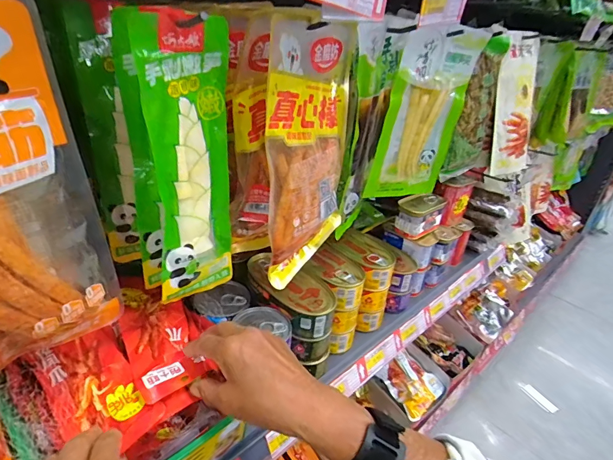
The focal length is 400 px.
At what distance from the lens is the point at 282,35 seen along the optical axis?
330 millimetres

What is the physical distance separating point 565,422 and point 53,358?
1314 mm

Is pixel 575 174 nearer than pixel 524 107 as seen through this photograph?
No

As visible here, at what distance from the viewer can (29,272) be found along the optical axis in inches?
11.14

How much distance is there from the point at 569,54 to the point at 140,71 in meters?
0.922

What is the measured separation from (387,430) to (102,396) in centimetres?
26.5

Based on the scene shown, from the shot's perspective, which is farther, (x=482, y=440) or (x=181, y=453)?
(x=482, y=440)

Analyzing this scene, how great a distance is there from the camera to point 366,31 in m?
0.444

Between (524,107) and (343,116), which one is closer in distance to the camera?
(343,116)

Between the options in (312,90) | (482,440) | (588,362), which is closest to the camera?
(312,90)

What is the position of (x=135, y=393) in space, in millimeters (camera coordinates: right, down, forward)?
(-161, 154, 374)

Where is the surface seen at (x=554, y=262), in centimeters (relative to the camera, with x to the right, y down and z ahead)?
(107.5, 14.0, 171.9)

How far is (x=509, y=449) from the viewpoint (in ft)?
3.620

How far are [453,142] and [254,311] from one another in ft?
1.437

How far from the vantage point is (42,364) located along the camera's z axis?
1.348 ft

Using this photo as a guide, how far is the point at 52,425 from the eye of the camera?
36.5 centimetres

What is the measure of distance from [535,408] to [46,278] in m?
1.311

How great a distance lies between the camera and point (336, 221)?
0.541m

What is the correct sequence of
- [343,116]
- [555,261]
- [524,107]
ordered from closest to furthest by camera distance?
[343,116] < [524,107] < [555,261]

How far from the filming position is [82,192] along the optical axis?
0.308m

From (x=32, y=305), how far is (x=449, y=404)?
1005 mm

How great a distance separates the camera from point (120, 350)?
0.412 m

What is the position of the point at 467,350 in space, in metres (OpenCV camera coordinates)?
(0.461, 0.345, 1.134)
